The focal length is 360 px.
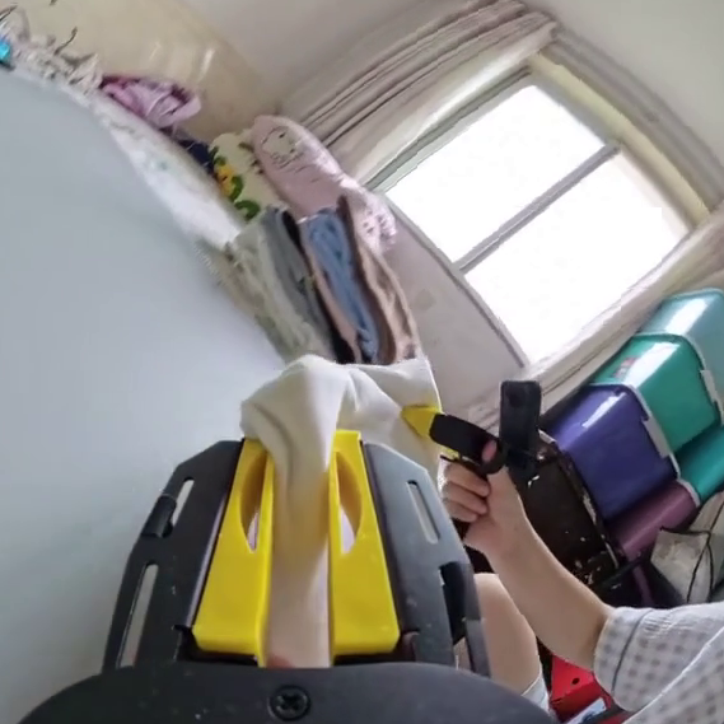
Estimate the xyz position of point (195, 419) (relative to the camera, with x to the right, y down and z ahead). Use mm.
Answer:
(-162, 53, 320)

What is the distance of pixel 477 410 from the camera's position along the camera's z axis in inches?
79.33

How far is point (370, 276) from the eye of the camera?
2.852 feet

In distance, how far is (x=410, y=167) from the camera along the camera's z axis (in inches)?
99.65

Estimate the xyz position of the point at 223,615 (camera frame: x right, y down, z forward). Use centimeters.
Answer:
(-2.6, 4.9, 5.4)

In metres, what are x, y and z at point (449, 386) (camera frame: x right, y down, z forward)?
(0.540, 0.137, 2.178)

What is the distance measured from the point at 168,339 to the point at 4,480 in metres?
0.267

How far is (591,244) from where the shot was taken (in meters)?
2.193

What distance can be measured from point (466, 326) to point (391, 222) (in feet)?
2.516

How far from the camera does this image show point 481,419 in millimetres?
1931

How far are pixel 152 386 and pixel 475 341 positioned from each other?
2.079 m

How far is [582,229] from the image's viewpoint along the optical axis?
7.286 feet

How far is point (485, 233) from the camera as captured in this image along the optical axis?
7.922ft

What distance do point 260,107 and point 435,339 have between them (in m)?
2.145

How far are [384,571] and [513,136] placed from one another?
3.148 metres

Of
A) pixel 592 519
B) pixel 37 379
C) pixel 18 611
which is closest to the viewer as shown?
pixel 18 611

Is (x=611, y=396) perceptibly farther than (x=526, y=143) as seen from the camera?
No

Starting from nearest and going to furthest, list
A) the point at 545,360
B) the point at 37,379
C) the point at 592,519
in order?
the point at 37,379 → the point at 592,519 → the point at 545,360

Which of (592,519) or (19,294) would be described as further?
(592,519)

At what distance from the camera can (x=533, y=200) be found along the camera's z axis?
2.328m

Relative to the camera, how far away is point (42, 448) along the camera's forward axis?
0.542ft

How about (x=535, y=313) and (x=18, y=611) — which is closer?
(x=18, y=611)

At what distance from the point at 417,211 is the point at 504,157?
80.9 cm
